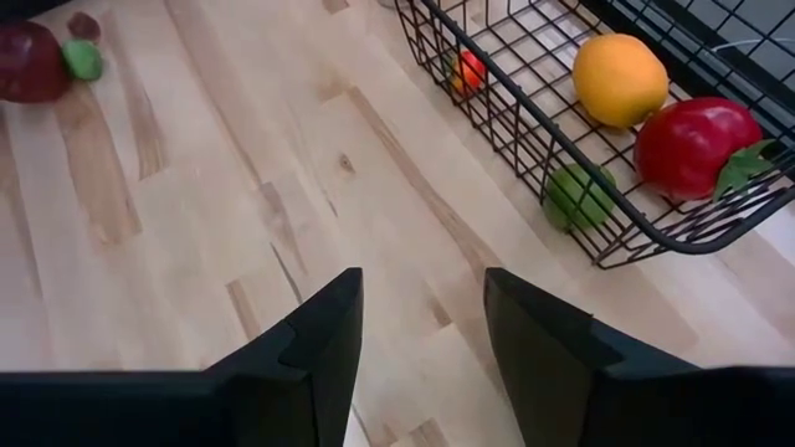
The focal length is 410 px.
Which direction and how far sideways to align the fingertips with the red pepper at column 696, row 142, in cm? Estimate: 17.8 cm right.
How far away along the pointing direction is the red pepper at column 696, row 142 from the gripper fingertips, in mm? I'd say 156 mm.
